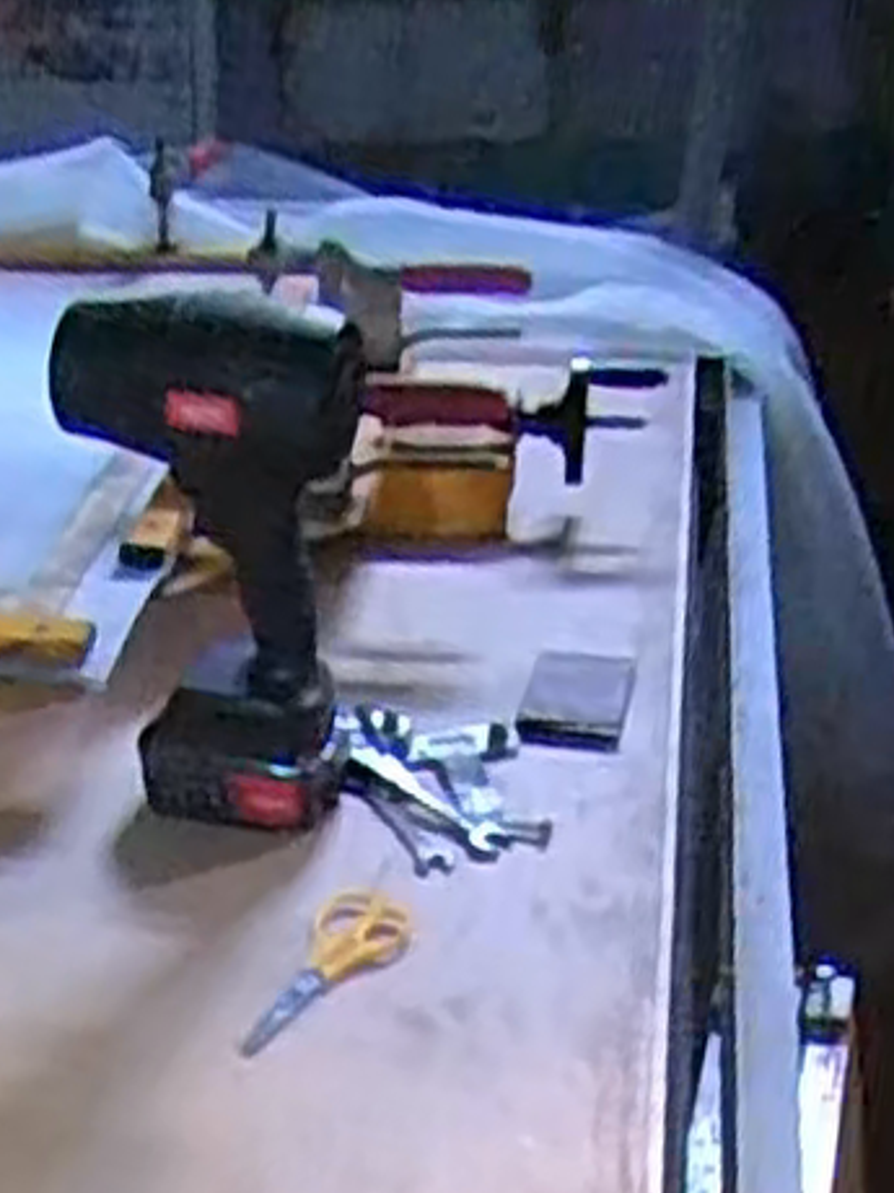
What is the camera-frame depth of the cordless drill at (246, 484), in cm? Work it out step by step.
Edge pixels: (212, 293), (212, 824)
Real span parallel to the image plane ≈ 28.7 cm
Span in pixels = 824 − 293 = 531 px
Focal length ≈ 1730 px
Depth = focal length × real span ÷ span in pixels = 1730 × 28.7 ÷ 531 = 93.5 cm
